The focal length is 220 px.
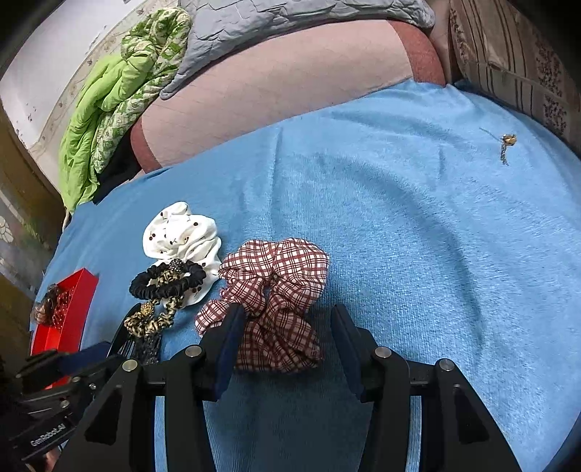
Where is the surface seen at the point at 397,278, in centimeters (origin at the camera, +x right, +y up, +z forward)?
(6.8, -1.7, 12.5)

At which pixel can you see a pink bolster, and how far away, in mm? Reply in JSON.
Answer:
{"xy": [275, 90], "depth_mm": 355}

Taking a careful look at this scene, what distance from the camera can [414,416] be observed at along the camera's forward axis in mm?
75

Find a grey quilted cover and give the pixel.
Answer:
(290, 18)

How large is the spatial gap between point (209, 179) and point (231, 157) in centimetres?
5.9

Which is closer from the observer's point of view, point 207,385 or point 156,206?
point 207,385

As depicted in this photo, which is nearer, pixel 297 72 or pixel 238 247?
pixel 238 247

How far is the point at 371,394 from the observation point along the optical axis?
0.208ft

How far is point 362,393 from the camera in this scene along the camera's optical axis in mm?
65

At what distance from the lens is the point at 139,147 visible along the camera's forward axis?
44.8 centimetres

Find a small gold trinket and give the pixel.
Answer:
(507, 139)

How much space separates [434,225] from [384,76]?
14.99 inches

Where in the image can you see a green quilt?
(108, 108)

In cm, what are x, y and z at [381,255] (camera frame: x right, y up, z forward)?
(6.2, -0.3, 13.8)

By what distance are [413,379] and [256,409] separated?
0.293 ft

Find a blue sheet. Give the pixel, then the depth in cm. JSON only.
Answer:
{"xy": [399, 217], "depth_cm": 14.8}

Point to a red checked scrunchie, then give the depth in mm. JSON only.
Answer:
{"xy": [275, 290], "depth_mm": 126}

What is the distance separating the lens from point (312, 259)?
0.429 ft

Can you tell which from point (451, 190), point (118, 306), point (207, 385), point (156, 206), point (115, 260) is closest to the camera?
point (207, 385)

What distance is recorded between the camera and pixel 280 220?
0.19 m

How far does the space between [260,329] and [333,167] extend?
0.17 m

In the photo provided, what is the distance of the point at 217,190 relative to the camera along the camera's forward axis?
0.27 metres

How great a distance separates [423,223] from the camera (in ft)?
0.45
